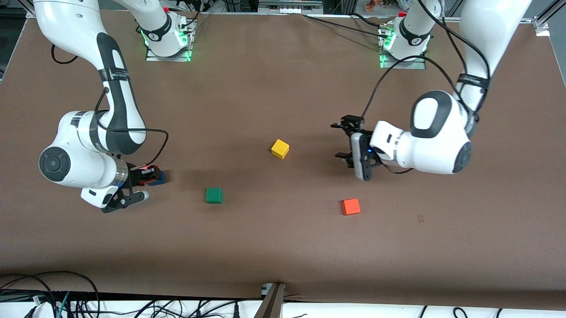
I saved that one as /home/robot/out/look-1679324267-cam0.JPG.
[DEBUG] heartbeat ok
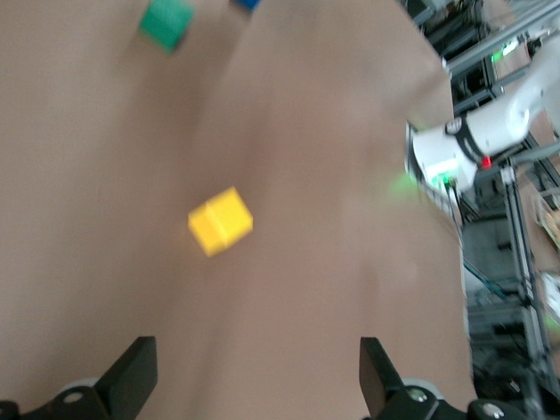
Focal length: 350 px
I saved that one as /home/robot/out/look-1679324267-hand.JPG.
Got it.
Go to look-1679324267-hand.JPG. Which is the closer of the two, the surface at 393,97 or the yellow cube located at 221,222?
The yellow cube located at 221,222.
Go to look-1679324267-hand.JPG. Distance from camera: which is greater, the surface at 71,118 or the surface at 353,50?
The surface at 353,50.
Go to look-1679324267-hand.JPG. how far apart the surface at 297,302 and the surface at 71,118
36.6cm.
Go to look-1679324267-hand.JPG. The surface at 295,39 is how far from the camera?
72.0cm.
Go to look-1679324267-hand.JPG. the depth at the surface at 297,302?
49.7cm.
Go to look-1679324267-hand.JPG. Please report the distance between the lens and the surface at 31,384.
28.7cm.
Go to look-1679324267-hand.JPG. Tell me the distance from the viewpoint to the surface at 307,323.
49.7cm.
